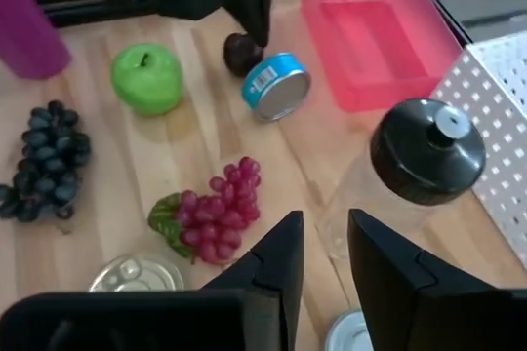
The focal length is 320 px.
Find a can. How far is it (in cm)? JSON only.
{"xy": [141, 272], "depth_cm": 28.8}
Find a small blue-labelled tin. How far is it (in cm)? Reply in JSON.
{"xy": [276, 87], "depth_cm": 36.4}
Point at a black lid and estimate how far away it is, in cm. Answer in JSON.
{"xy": [427, 149], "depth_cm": 18.0}
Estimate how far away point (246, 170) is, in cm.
34.3
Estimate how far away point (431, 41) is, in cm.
49.9
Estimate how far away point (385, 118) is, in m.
0.193
